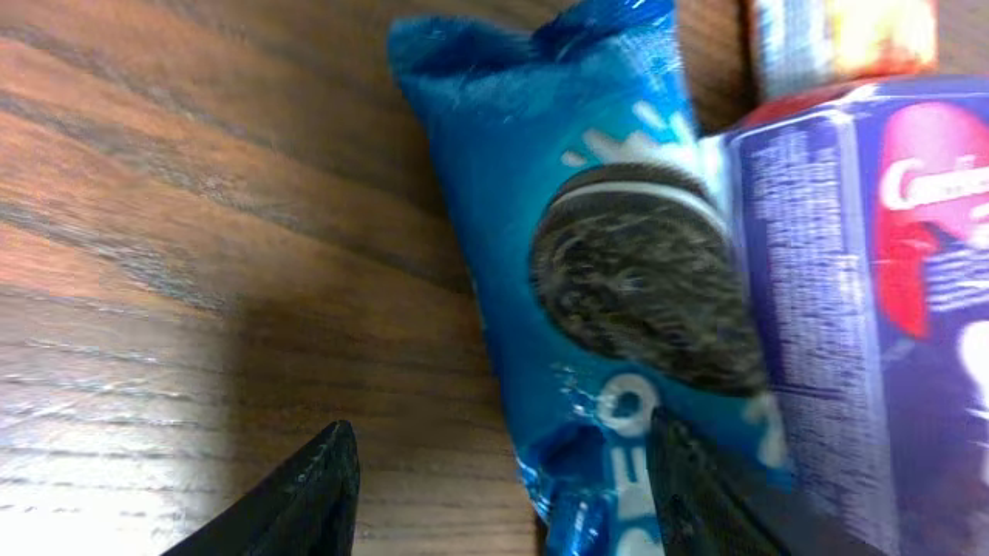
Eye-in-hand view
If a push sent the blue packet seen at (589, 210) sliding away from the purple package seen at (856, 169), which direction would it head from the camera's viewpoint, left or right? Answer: left
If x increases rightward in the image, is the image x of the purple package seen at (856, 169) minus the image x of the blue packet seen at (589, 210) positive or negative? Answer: positive
